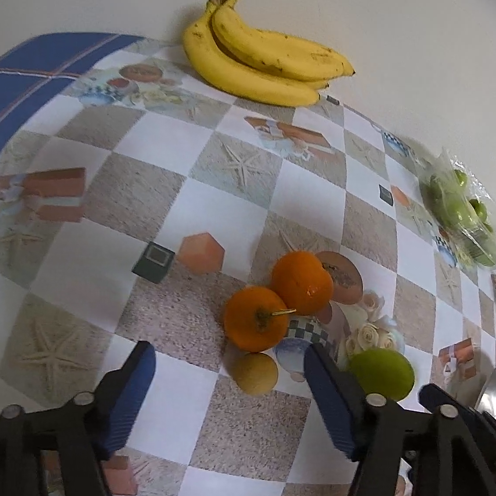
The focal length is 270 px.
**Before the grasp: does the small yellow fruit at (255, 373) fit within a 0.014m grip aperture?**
No

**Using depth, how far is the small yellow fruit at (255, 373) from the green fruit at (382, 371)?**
0.087m

